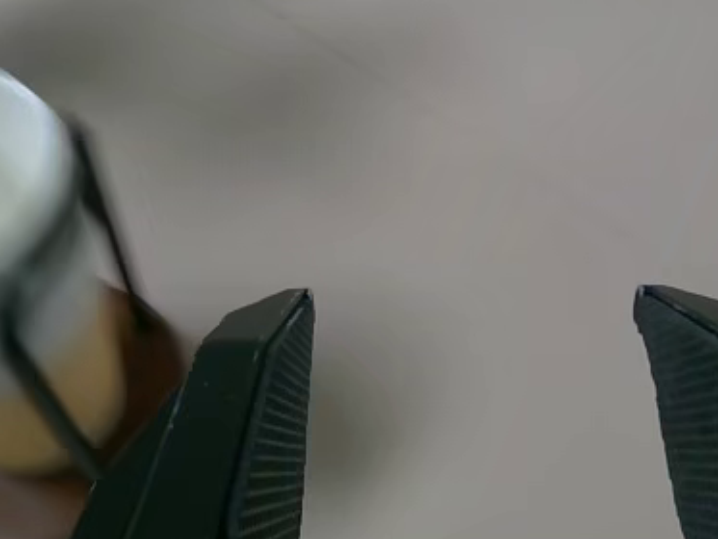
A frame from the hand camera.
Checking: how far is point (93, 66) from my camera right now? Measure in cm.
38.5
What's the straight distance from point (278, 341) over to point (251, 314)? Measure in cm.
0.9
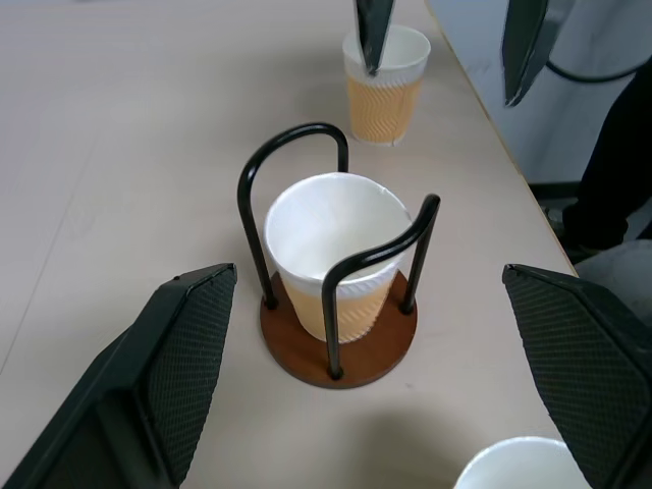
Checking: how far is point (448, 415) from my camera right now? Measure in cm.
23.8
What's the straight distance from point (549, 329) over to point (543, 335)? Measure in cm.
0.3
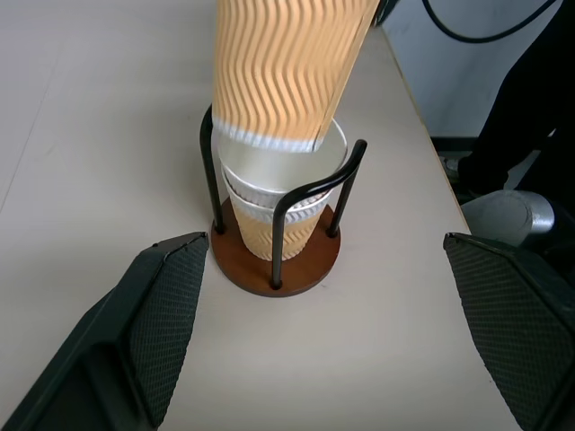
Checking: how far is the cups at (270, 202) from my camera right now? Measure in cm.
19.5
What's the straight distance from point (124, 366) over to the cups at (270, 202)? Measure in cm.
14.0
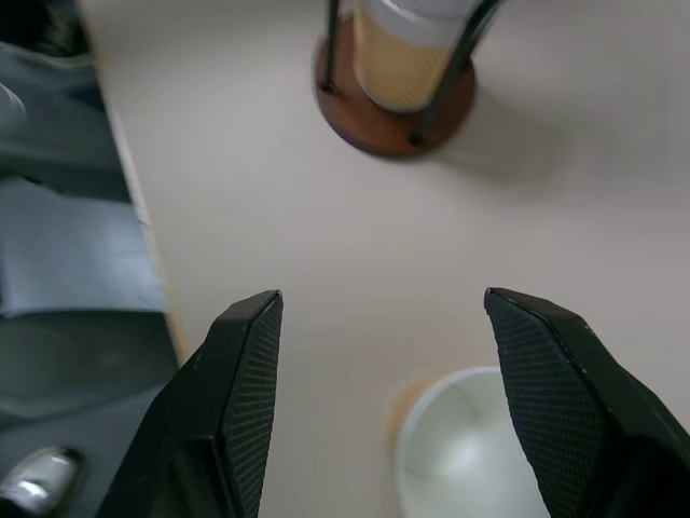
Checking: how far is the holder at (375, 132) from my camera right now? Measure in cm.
26.5
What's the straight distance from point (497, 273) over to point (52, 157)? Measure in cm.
40.5
